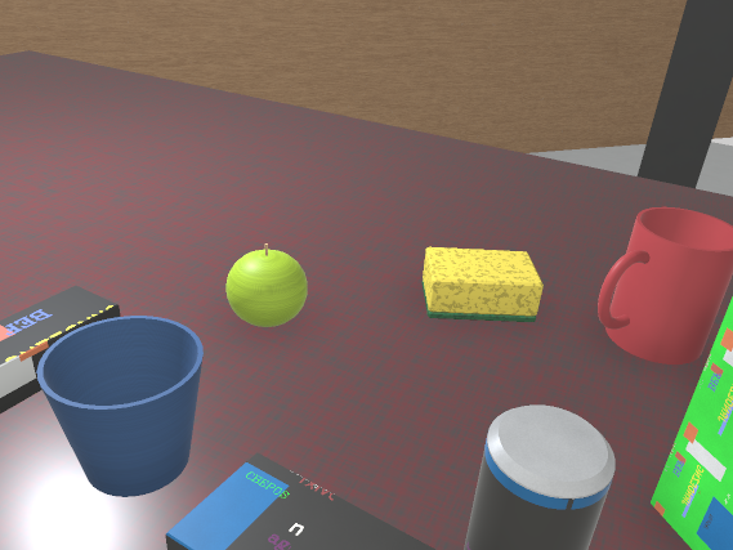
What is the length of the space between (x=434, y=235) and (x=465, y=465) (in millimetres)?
354

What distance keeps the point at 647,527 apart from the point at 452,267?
0.27 m

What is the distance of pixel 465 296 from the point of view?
584 millimetres

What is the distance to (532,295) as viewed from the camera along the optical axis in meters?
0.58

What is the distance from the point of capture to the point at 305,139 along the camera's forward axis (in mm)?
1011

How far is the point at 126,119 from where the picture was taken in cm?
103.9

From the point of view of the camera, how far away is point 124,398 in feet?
1.45

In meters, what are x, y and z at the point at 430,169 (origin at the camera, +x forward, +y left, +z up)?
(0.934, -0.091, 0.149)

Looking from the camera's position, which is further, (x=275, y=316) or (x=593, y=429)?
(x=275, y=316)

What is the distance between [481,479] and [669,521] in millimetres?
196

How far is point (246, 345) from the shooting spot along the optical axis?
1.779 ft

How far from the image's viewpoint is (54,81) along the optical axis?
1197mm

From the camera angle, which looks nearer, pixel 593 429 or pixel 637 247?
pixel 593 429

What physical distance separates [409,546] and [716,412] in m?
0.19

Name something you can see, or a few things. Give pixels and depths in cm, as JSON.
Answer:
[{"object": "sponge", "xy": [481, 285], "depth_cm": 57.8}, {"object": "cup", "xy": [123, 375], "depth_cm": 43.5}, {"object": "mug", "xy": [669, 284], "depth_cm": 52.3}]

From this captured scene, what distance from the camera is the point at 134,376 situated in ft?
1.44

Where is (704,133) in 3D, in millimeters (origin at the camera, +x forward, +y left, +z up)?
(1870, -967, 406)

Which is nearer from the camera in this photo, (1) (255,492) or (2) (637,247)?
(1) (255,492)
